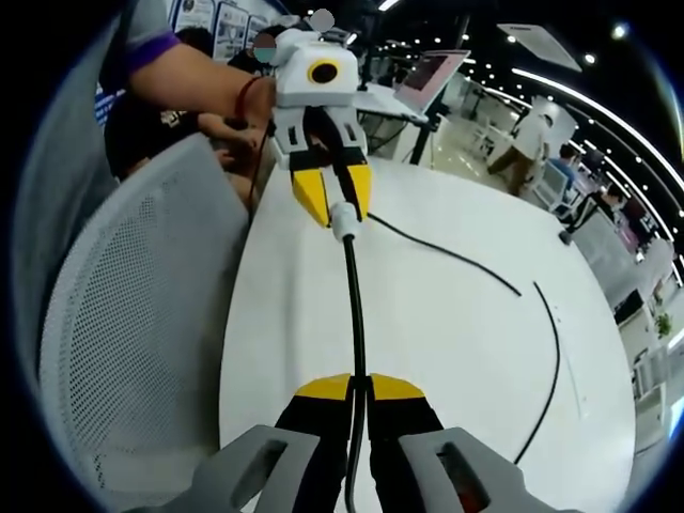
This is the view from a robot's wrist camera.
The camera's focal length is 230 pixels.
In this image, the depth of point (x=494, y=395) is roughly 22 centimeters.
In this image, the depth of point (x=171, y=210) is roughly 19 centimeters.
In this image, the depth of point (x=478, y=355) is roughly 26 centimeters.
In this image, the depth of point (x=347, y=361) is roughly 23 centimeters.
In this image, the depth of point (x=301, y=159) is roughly 18 centimeters.
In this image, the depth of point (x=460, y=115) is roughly 433 centimeters.
